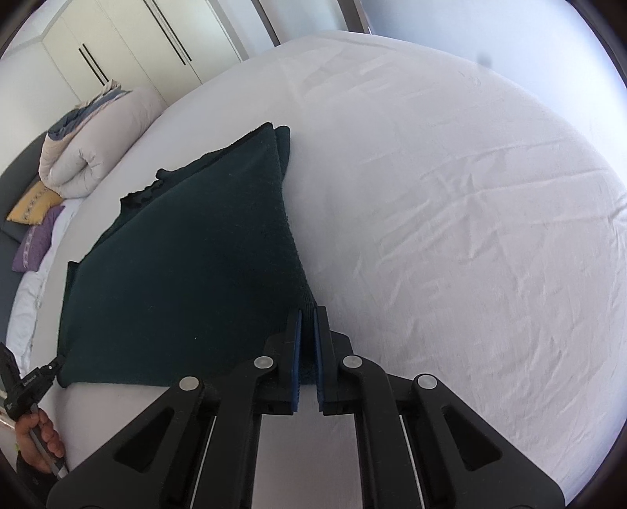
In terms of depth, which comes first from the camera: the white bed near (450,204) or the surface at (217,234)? The white bed near (450,204) sits closer.
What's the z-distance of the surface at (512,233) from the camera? Roughly 10.1 centimeters.
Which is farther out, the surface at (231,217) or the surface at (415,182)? It's the surface at (231,217).
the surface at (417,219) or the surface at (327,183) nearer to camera That would be the surface at (417,219).
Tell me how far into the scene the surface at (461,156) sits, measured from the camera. I'd estimate 14.3 centimeters.
